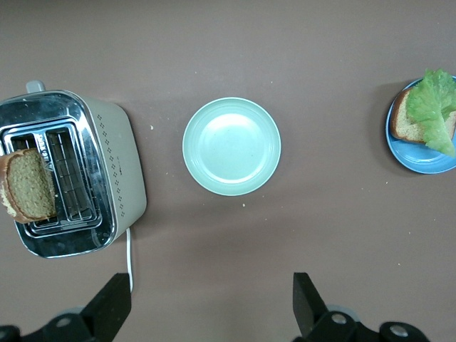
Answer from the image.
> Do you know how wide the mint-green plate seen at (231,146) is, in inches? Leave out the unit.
8
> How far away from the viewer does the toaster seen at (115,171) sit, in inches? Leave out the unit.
17
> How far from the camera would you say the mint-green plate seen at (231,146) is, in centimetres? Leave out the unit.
58
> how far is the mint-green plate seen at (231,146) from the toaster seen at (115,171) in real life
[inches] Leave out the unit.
9
